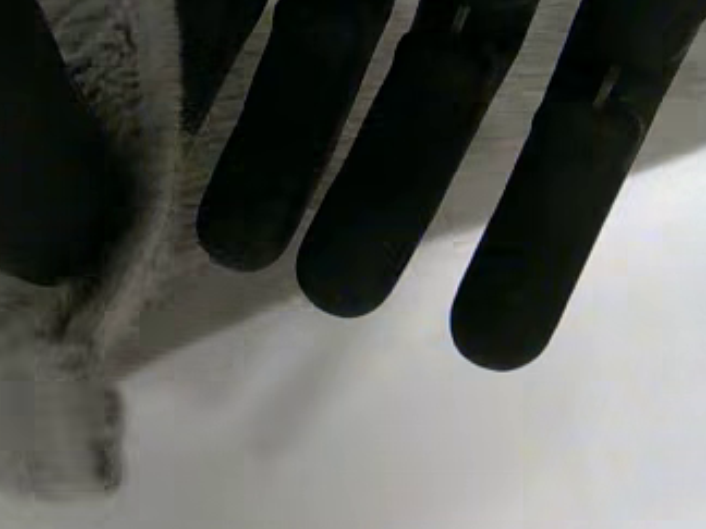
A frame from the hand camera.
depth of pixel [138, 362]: 0.235 m.
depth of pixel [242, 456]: 0.244 m.
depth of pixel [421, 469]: 0.264 m.
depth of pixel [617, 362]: 0.294 m.
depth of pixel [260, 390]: 0.247 m.
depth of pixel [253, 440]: 0.245 m.
